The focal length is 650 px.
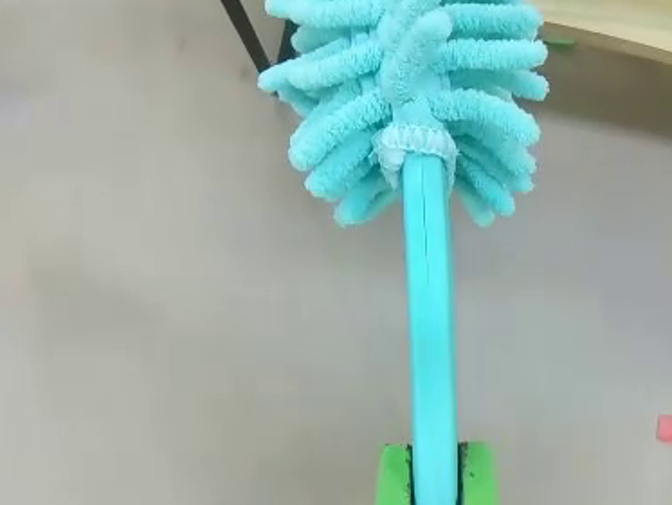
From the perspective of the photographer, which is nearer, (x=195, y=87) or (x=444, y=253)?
(x=444, y=253)

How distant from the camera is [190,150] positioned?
1.583 feet

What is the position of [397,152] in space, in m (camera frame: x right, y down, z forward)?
(0.012, -0.021, 0.133)

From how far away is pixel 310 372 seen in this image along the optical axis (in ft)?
1.485

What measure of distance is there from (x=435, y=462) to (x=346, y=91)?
0.264ft

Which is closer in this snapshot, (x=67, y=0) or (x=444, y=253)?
(x=444, y=253)

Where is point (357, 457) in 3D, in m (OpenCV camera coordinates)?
(0.014, 0.144, 0.442)

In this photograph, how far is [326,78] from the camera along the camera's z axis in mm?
139

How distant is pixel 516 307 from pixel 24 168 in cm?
40.6

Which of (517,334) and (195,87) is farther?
(195,87)

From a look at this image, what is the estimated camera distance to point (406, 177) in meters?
0.133

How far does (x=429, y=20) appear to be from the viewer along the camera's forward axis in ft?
0.415

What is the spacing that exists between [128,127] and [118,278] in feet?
0.389

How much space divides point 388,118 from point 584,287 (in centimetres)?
35.0

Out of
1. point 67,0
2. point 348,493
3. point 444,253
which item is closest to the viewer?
point 444,253

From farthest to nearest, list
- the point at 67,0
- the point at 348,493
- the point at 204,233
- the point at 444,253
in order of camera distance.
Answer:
the point at 67,0
the point at 204,233
the point at 348,493
the point at 444,253

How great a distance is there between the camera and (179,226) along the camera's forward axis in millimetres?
476

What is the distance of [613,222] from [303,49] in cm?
36.3

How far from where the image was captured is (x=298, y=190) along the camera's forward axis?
0.470 m

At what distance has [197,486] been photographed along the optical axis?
451 mm

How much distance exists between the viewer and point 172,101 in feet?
1.605

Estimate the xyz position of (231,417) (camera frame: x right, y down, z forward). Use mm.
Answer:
(-77, 118, 454)

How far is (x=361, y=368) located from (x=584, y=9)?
27.7 cm
